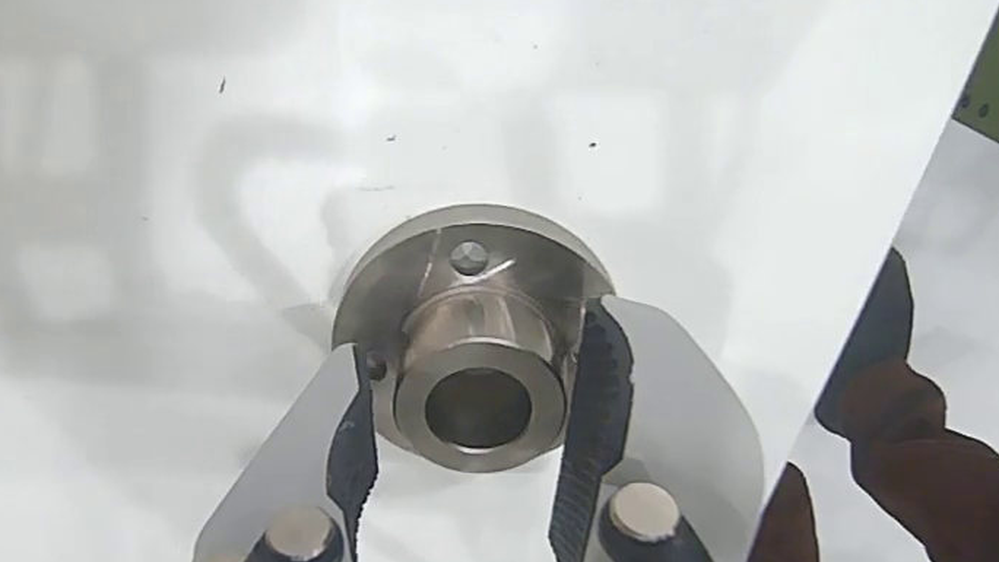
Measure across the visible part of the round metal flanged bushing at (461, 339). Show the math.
Physical size: about 4.8 cm
Opposite edges: (422, 455), (506, 207)
Size in the image = sqrt((506 - 422)^2 + (455 - 207)^2) = 262 px
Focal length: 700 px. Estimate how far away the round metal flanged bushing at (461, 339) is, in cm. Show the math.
Distance from the camera = focal length * physical size / size in the image = 700 * 4.8 / 262 = 12.8 cm
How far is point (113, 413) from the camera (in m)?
0.150
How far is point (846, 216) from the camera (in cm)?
12.1
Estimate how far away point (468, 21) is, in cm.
10.4
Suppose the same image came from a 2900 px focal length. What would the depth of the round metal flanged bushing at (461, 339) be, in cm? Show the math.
Distance from the camera = focal length * physical size / size in the image = 2900 * 4.8 / 262 = 53.1 cm
